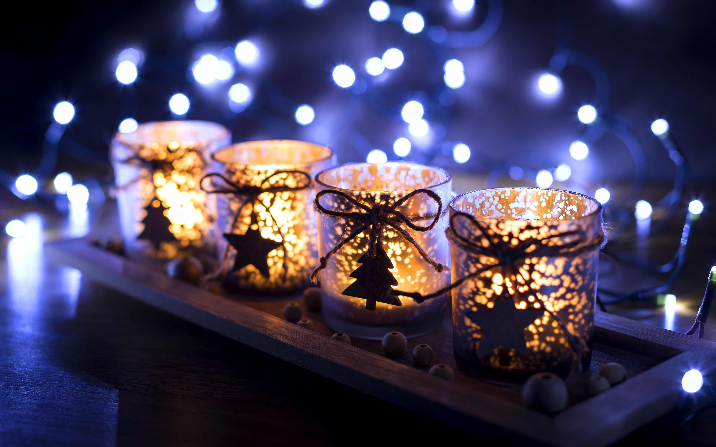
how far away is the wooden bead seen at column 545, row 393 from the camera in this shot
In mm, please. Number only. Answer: 448
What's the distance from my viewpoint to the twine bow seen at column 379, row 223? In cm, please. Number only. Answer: 51.4
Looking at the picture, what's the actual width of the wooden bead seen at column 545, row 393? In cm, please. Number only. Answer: 2.0
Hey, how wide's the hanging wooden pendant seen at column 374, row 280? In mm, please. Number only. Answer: 34
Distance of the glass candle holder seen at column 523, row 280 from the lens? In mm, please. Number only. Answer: 468
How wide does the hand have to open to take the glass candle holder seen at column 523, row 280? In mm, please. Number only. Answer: 67
